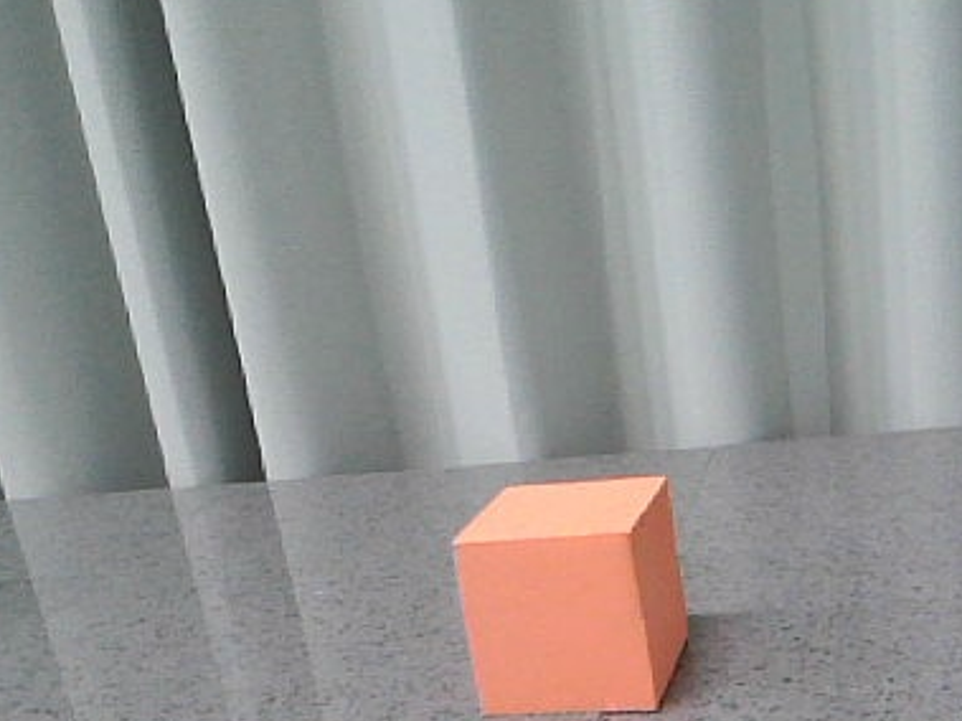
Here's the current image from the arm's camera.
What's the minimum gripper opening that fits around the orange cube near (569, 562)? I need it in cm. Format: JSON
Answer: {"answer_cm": 7.9}
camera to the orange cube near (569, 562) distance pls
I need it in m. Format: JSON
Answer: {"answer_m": 0.397}
